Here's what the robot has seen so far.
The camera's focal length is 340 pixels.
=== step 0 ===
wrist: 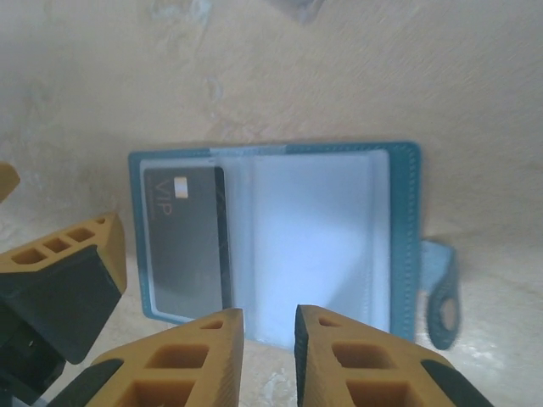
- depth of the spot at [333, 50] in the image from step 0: 0.147 m.
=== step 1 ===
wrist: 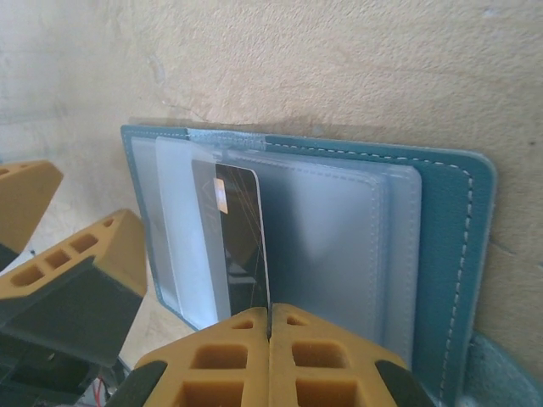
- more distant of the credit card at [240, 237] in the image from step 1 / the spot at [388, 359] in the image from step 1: The credit card at [240, 237] in the image from step 1.
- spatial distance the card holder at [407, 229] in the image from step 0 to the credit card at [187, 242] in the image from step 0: 0.116 m.
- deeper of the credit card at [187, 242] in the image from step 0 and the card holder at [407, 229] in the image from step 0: The credit card.
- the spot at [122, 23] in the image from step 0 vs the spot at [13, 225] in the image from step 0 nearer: The spot at [122, 23] in the image from step 0.
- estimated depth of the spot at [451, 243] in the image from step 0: 0.136 m.
